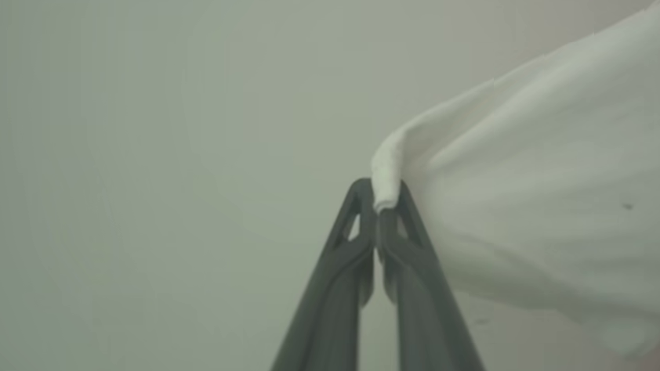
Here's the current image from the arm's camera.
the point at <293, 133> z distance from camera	32.9 cm
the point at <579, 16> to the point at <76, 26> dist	39.5 cm
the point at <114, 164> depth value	36.0 cm
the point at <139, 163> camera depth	35.8 cm
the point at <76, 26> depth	34.5 cm
